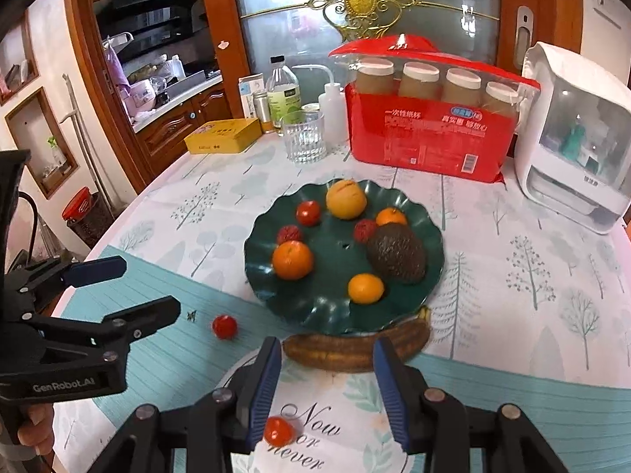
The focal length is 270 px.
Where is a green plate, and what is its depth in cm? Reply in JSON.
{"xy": [315, 301], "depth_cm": 28.9}
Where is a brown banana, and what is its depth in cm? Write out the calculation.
Position in the image: (315, 351)
Opposite edges: (295, 361), (430, 331)
Span in pixels = √((430 − 295)² + (361 − 331)²) = 138 px
True span ≈ 13.0 cm
Distance from the camera = focal length × true span ÷ span in pixels = 270 × 13.0 ÷ 138 = 25.4 cm
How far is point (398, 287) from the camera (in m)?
0.290
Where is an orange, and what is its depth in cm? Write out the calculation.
Position in the image: (293, 258)
Opposite edges: (273, 269), (310, 251)
Span in pixels = √((310 − 273)² + (269 − 251)²) = 41 px
True span ≈ 4.6 cm
Distance from the camera = focal length × true span ÷ span in pixels = 270 × 4.6 ÷ 41 = 30.3 cm
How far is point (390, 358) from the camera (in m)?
0.102
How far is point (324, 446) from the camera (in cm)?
20.5
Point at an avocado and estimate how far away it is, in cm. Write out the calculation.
Position in the image: (395, 250)
Opposite edges: (366, 244), (426, 258)
Span in pixels = √((426 − 366)² + (258 − 244)²) = 62 px
True span ≈ 6.5 cm
Distance from the camera = focal length × true span ÷ span in pixels = 270 × 6.5 ÷ 62 = 28.3 cm
